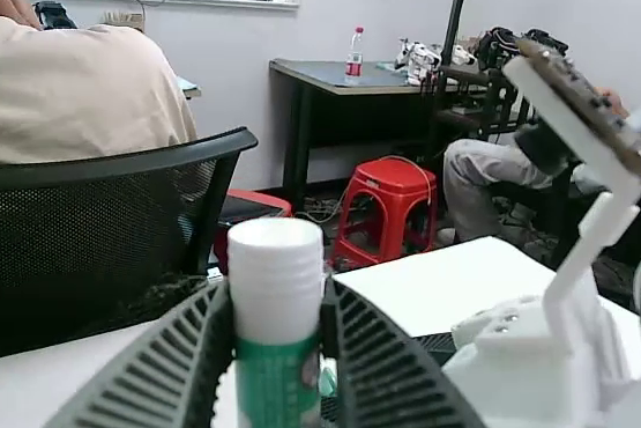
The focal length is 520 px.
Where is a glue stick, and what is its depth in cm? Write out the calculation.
Pixel: (275, 252)
Edge pixels: (236, 342), (318, 342)
Apparent size = 318 − 236 = 82 px
Actual size ≈ 1.9 cm
Depth = focal length × actual size ÷ apparent size = 520 × 1.9 ÷ 82 = 12.0 cm
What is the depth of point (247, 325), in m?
0.118
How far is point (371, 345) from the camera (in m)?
0.105
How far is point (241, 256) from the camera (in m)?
0.117
